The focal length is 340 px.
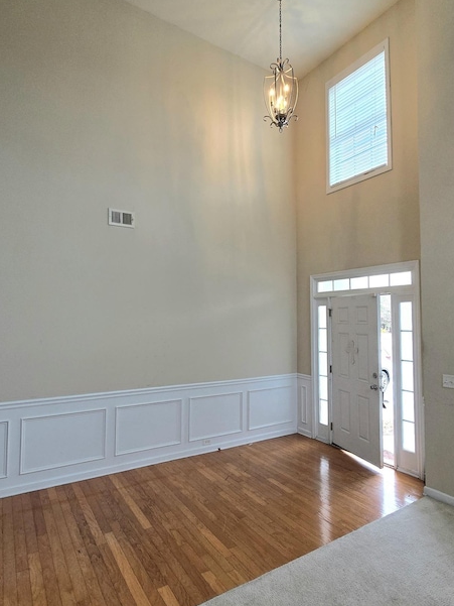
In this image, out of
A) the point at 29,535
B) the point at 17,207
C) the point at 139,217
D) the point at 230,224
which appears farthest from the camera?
the point at 230,224

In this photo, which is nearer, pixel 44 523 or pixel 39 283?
pixel 44 523

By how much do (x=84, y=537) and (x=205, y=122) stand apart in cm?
472

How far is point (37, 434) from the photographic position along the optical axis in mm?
3402

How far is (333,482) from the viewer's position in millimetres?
3587

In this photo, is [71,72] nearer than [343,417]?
Yes

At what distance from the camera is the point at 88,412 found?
3664 mm

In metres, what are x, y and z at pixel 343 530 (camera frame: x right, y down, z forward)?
(0.92, 1.79, 2.73)

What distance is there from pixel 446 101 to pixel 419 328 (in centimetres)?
221

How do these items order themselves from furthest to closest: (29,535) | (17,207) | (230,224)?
1. (230,224)
2. (17,207)
3. (29,535)

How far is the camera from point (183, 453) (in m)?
4.24

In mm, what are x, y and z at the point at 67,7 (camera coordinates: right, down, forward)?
(-1719, -3183, 3700)

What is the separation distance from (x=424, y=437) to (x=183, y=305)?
118 inches

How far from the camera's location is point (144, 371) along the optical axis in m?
4.02

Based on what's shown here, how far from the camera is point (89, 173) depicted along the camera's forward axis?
3.75 meters

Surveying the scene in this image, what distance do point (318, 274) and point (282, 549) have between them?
3485mm

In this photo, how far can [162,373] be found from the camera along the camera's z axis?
4.15 m

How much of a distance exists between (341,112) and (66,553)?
5709mm

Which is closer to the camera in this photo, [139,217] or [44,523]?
[44,523]

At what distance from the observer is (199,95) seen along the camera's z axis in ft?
15.0

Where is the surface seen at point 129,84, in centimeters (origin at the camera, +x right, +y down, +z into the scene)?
(-115, -256, 403)

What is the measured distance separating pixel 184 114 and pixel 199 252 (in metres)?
1.77

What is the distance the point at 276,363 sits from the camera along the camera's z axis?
16.9 ft
